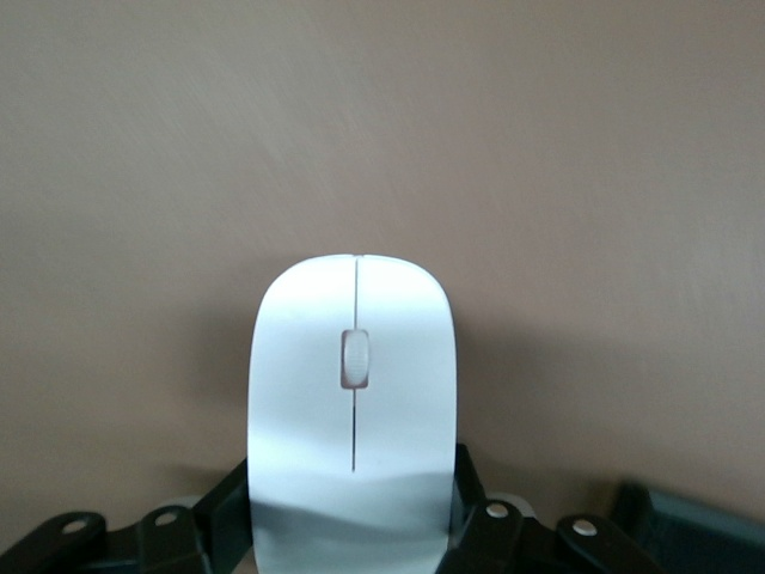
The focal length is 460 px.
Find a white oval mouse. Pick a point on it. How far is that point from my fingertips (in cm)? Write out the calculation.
Where the fingertips would meet: at (357, 467), depth ~ 16.4 cm
White oval mouse: at (352, 421), depth ~ 12.4 cm
Forward = object depth - fingertip depth = 12.4 - 16.4 = -4.0 cm
Right of the fingertips ~ 0.1 cm
Down from the fingertips ~ -2.8 cm
Total distance = sqrt(forward**2 + right**2 + down**2) = sqrt((-4.0)**2 + 0.1**2 + (-2.8)**2) = 4.9 cm
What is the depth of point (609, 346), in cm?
16.6
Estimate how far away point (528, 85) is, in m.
0.155
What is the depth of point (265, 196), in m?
0.154
